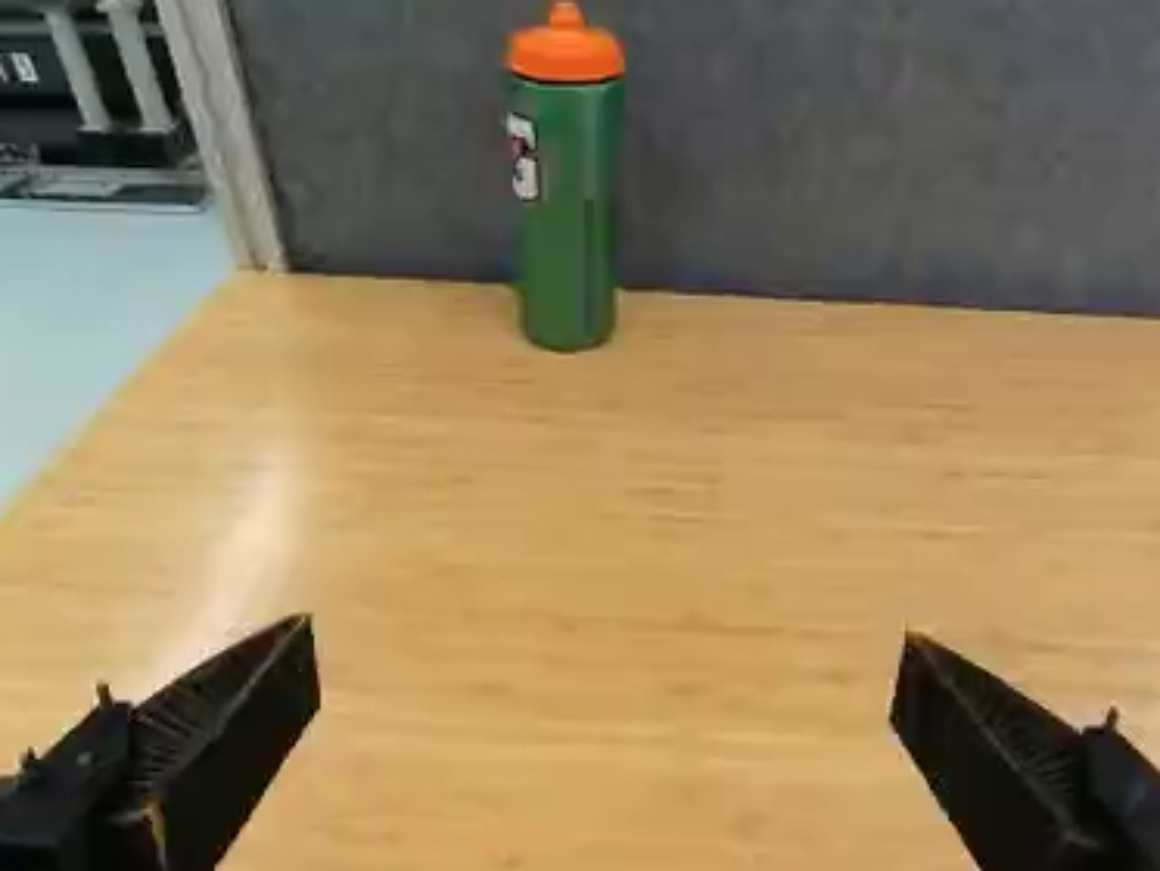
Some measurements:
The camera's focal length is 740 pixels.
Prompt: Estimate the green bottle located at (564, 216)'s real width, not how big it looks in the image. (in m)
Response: To fit around the green bottle located at (564, 216), the fingers should spread 0.065 meters.

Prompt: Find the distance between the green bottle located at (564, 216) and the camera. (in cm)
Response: The green bottle located at (564, 216) appears at a camera distance of 49.4 centimeters.

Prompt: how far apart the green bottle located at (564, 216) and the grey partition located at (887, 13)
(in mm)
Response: Between the green bottle located at (564, 216) and the grey partition located at (887, 13), the distance is 277 millimeters.

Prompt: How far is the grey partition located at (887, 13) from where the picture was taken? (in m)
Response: The grey partition located at (887, 13) is at a depth of 0.523 meters.

